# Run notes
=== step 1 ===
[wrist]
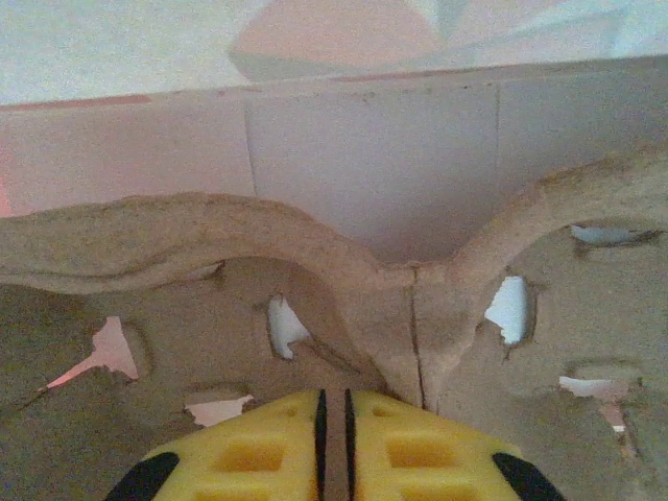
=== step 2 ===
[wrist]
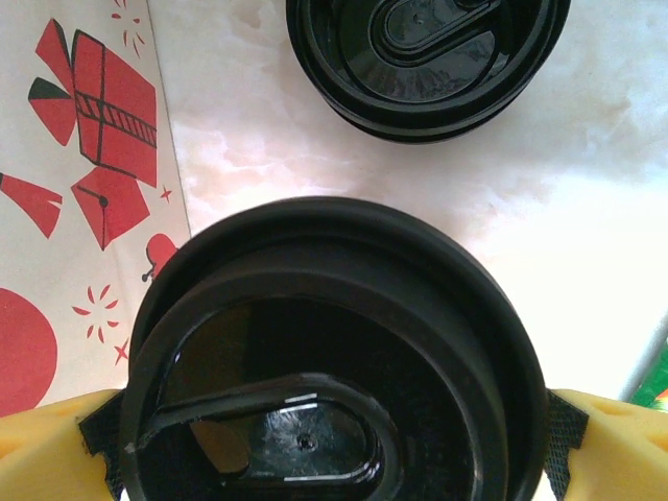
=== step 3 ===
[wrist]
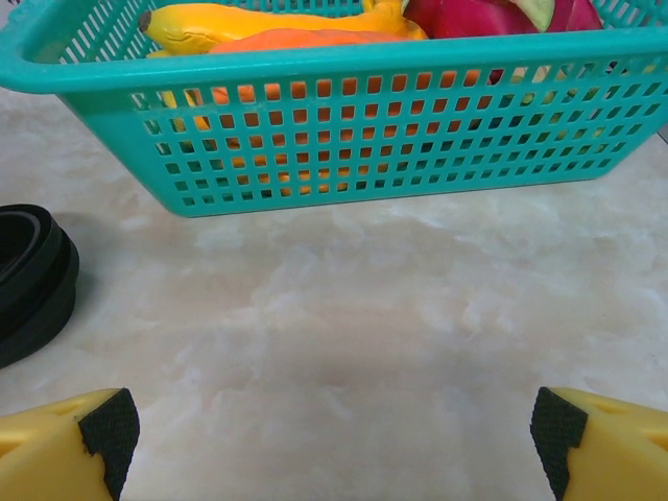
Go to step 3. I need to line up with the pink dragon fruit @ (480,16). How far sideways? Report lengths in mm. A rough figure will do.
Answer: About 94 millimetres to the right, I think.
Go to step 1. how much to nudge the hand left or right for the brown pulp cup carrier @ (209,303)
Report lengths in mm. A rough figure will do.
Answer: 33 millimetres to the left or so.
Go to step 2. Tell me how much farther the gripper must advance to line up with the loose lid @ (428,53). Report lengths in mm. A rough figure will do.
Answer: About 97 millimetres.
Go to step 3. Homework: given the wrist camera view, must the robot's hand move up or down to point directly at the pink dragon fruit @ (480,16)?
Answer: Looks like up.
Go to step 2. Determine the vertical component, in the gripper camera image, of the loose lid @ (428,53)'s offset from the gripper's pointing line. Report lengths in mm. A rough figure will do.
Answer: Nudge it 74 millimetres up.
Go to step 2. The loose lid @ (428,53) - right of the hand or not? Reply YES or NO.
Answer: YES
